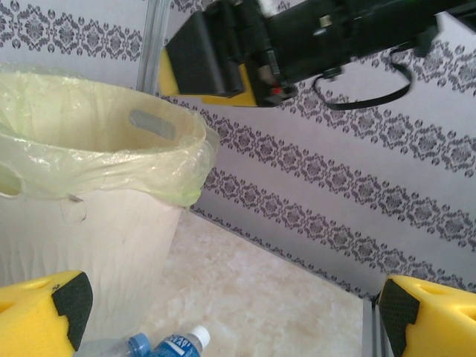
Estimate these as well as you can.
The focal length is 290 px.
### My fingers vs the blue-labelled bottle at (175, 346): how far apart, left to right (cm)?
left by 7.2 centimeters

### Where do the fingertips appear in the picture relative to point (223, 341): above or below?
above

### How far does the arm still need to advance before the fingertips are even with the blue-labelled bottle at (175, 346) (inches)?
about 6.2 inches

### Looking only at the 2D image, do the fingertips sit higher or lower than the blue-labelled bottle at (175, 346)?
higher

